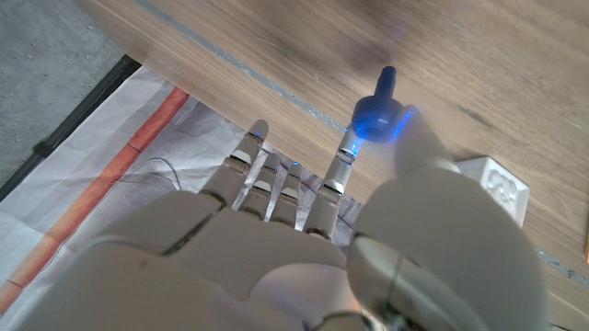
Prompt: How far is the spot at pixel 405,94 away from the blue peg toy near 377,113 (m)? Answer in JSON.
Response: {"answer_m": 0.069}

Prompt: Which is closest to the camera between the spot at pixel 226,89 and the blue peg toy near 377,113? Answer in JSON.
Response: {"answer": "blue peg toy near 377,113"}

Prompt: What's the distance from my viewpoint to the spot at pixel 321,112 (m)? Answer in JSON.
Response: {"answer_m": 0.262}

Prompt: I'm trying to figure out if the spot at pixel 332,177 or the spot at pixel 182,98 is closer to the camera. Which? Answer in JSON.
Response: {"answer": "spot at pixel 332,177"}

